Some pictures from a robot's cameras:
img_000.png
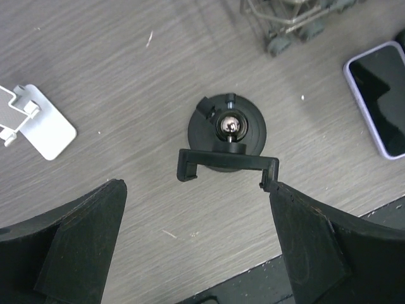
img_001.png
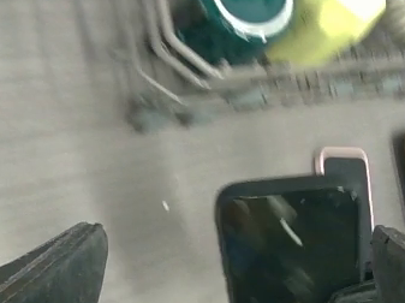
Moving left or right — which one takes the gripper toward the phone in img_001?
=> right
